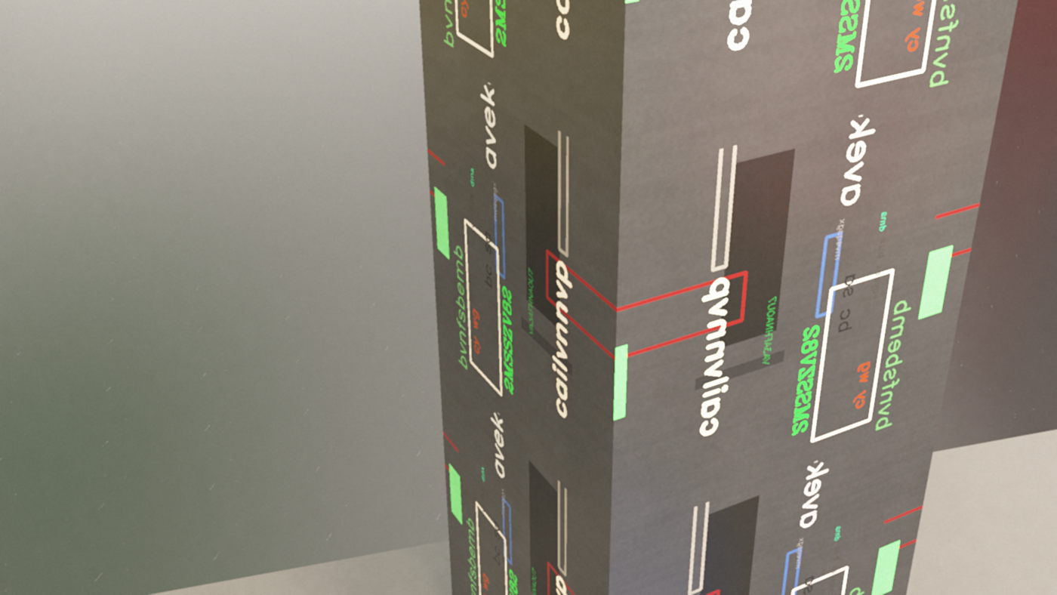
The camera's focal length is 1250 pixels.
Q: Tell me the depth offset from the spot at 470,373 to the spot at 1001,103. A rough figure will do.
A: 2.8 metres.
Q: the spot at 41,201 or the spot at 821,202 nearer to camera
A: The spot at 821,202.
Q: Compared with the spot at 527,148, is the spot at 419,103 closer to the camera?
A: Nope.
Q: how far is the spot at 41,201 from the spot at 821,202 in real life
A rough figure will do.
A: 2.7 metres.
Q: distance camera the spot at 90,422
A rough figure will do.
A: 1.9 metres.
